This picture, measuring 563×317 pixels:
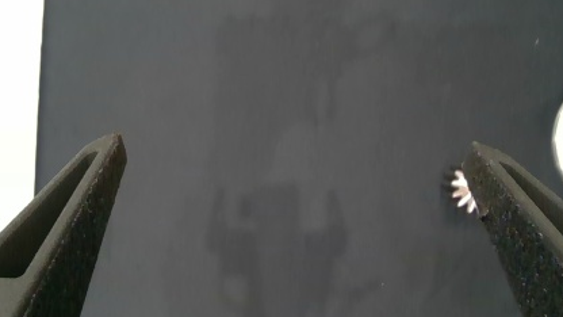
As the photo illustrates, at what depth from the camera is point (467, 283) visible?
43.9 cm

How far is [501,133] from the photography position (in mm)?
443

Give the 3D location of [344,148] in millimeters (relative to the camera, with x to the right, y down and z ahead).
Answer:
(62, -10, 441)

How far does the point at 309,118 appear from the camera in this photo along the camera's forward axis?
17.39 inches

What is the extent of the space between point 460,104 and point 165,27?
12.00 inches

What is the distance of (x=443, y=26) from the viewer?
44.5cm

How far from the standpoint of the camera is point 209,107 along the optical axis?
0.441 metres

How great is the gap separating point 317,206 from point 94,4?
0.307 m

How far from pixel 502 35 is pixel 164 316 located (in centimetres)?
43.8

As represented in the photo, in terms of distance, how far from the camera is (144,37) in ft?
1.448

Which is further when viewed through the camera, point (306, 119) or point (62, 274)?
point (306, 119)

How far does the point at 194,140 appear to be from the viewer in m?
0.440

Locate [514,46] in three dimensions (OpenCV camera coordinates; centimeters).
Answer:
(22.9, -11.0, 44.5)

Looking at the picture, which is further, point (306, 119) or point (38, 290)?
point (306, 119)

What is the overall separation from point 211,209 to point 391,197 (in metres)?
0.179

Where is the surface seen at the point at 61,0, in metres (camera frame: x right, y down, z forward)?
(-0.227, -0.163, 0.442)

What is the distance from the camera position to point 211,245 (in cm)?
43.8

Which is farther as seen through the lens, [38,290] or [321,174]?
[321,174]

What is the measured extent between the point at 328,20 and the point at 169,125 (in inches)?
7.48

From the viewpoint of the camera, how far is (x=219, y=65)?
17.38 inches

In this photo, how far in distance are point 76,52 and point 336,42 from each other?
0.265 m
